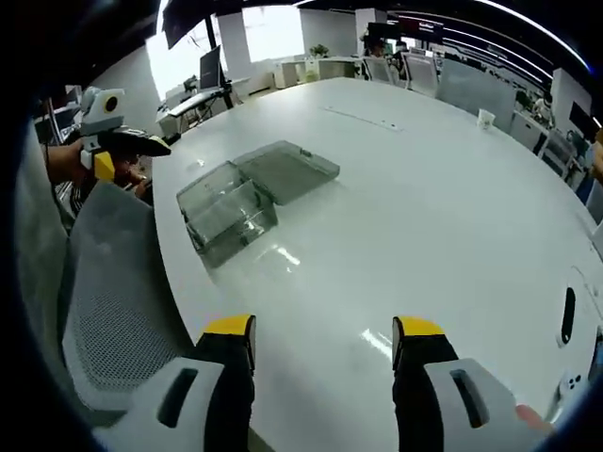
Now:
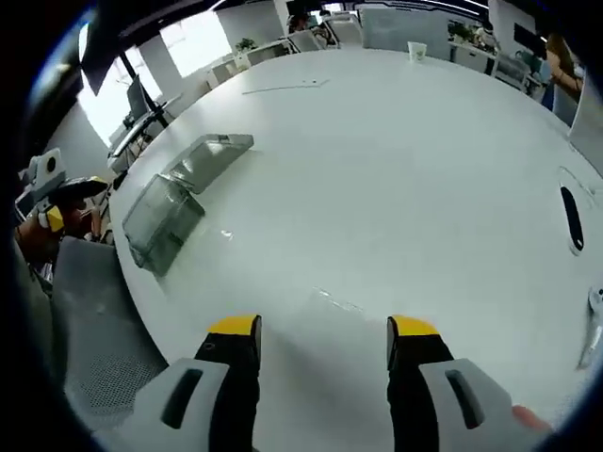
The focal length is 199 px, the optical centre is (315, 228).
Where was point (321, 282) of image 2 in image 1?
[379, 324]
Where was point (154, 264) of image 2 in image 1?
[210, 253]
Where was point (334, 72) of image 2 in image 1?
[411, 121]
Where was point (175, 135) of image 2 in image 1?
[242, 123]
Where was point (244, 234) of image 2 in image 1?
[318, 262]
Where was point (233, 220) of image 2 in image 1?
[307, 244]
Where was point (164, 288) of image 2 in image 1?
[214, 281]
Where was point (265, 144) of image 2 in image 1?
[348, 178]
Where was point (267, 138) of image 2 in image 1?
[350, 172]
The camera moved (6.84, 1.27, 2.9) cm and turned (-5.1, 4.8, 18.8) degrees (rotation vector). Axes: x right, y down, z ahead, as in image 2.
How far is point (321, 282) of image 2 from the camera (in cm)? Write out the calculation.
Match in image 1: (379, 324)
Lens distortion: too large to triangulate
Depth ≈ 15.9 cm
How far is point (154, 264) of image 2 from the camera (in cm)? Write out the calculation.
Match in image 1: (210, 253)
Lens distortion: too large to triangulate
Depth ≈ 18.0 cm
